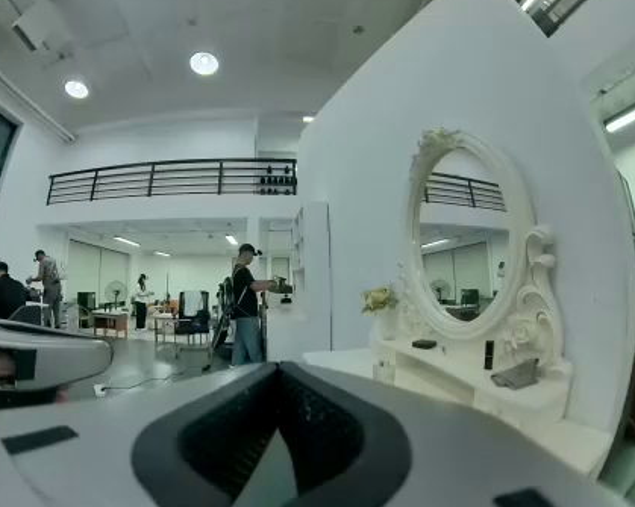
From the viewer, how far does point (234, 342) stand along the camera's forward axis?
102.60 inches

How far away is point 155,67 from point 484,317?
6.067 m

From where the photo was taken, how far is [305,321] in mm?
2105

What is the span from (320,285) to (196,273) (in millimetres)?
4494

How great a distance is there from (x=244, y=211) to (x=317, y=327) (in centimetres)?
300.1

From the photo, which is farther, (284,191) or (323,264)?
(284,191)

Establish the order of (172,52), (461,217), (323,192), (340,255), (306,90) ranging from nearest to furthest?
(461,217) < (340,255) < (323,192) < (172,52) < (306,90)

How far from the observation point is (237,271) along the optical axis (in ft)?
8.502

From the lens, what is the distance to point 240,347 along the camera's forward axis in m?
2.590

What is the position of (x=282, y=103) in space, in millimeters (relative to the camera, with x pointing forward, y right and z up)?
(4774, -724, 3565)

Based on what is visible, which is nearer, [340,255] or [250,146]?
[340,255]

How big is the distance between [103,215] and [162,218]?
1535 millimetres

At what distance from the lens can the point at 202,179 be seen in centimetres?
421.0

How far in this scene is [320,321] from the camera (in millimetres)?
2131

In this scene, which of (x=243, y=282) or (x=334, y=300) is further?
(x=243, y=282)

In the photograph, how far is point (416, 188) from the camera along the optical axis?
0.902 m

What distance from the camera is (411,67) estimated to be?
0.862 meters

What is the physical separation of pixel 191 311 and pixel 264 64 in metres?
4.987

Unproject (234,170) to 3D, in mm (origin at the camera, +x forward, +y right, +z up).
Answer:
(4384, -1711, 1762)

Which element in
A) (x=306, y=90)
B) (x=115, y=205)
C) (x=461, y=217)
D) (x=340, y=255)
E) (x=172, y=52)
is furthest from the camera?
(x=306, y=90)

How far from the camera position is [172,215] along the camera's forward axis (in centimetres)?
395.6

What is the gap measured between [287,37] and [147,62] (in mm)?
2914

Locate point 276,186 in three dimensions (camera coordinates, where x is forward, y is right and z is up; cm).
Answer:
(457.4, -82.9, 139.2)
